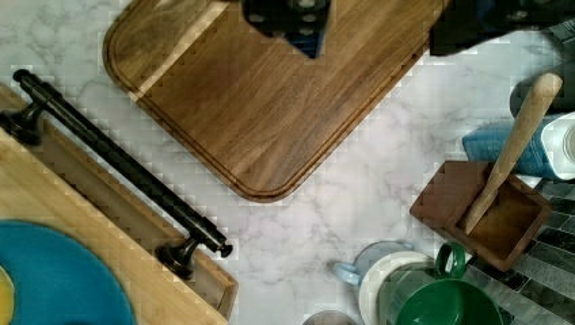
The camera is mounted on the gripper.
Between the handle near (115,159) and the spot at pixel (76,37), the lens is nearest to the handle near (115,159).
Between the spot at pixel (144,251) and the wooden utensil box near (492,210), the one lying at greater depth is the wooden utensil box near (492,210).
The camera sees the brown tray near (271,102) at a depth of 0.535 m.
